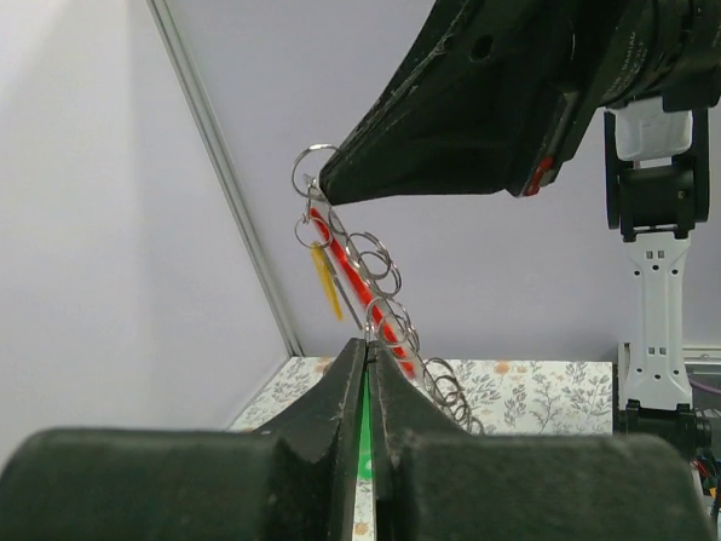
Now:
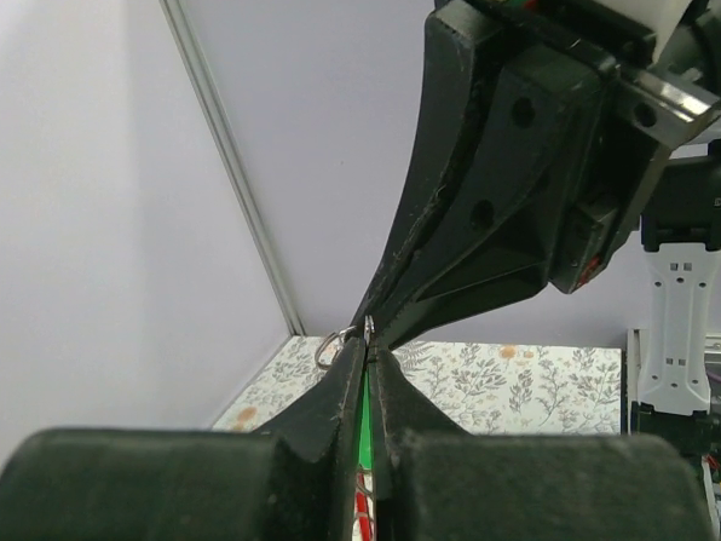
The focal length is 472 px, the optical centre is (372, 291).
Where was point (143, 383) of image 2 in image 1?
[144, 404]
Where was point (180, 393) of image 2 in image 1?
[181, 414]
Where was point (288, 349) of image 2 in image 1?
[287, 369]
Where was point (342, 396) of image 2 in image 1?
on the gripper
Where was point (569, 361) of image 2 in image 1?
[562, 375]
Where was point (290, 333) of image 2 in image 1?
[289, 354]
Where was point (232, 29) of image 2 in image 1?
[231, 63]
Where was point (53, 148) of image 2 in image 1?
[61, 177]
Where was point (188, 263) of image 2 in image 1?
[188, 286]
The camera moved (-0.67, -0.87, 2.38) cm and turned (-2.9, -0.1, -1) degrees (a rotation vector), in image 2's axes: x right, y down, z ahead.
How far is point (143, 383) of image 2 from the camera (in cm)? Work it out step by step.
In image 1: (144, 404)
Lens distortion: small
With the camera's turn undone = (144, 404) rotated by (2.9, 0.1, 1) degrees = (146, 375)
Parallax in y = 375 - 383 = -8 px, too small to triangulate
Estimated depth ~ 81.0 cm
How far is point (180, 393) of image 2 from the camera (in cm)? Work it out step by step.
In image 1: (181, 414)
Lens distortion: small
With the camera's turn undone = (181, 414) rotated by (2.9, 0.1, 1) degrees = (182, 385)
Parallax in y = 385 - 393 = -8 px, too small to triangulate
Estimated depth ~ 88.0 cm
